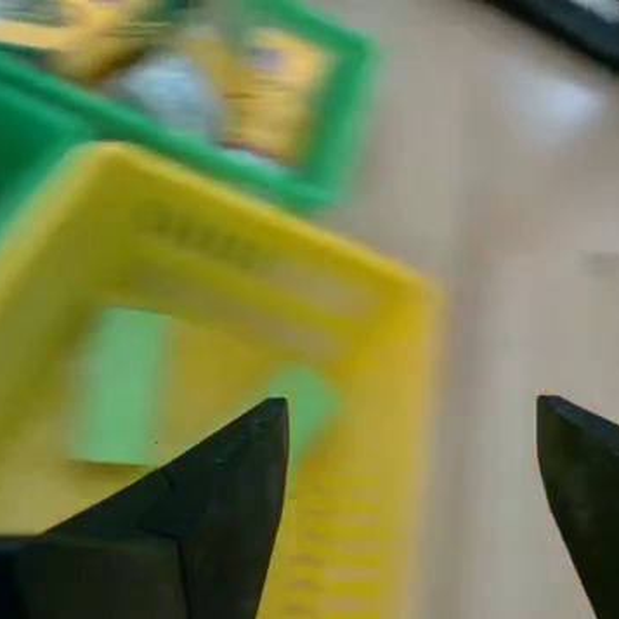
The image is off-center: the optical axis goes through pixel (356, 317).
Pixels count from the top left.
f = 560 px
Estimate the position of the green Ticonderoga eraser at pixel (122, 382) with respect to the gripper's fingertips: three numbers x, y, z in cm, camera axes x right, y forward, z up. [-8.2, 6.2, 0.0]
